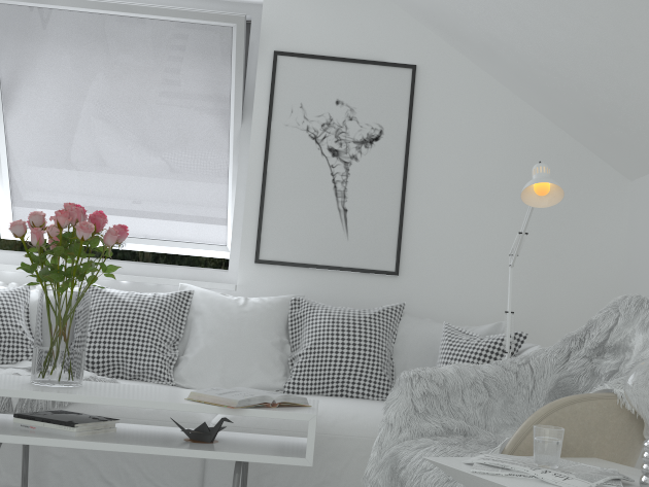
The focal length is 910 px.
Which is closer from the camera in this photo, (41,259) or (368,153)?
(41,259)

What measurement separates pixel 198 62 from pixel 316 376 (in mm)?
1764

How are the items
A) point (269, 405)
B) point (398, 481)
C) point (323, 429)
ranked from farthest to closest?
point (323, 429) > point (269, 405) > point (398, 481)

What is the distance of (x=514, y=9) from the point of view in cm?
377

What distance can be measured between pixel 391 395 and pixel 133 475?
1.19 m

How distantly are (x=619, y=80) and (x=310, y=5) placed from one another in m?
1.70

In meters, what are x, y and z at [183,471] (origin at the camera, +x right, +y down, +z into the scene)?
(-0.53, 0.86, 3.45)

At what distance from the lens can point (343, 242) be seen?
15.0ft

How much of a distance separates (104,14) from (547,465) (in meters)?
3.49

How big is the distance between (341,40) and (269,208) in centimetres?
93

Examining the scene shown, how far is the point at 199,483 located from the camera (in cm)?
346

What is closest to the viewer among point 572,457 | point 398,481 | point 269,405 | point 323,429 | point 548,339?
point 572,457

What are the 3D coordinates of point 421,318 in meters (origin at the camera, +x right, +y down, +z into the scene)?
(0.45, 0.35, 4.22)

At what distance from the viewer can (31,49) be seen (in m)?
4.70

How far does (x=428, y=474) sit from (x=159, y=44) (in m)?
2.96

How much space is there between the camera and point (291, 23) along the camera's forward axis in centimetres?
467

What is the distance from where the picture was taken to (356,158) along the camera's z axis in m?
4.61

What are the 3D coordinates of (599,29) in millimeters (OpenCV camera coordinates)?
(1030, -803, 3408)

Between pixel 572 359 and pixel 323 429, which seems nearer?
pixel 572 359

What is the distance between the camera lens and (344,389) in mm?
3930

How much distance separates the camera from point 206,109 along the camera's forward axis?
4780 mm

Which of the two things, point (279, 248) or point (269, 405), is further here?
point (279, 248)

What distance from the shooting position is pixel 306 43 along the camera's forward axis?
15.3ft
